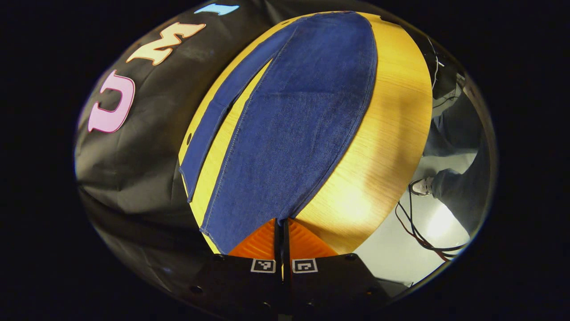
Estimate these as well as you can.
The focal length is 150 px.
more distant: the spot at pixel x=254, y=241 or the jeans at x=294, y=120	The jeans at x=294, y=120.
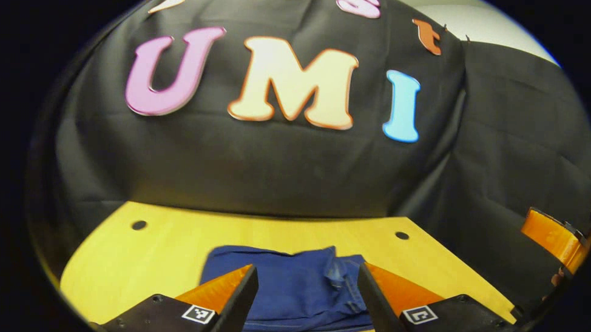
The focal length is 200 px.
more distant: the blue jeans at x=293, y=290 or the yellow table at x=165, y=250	The yellow table.
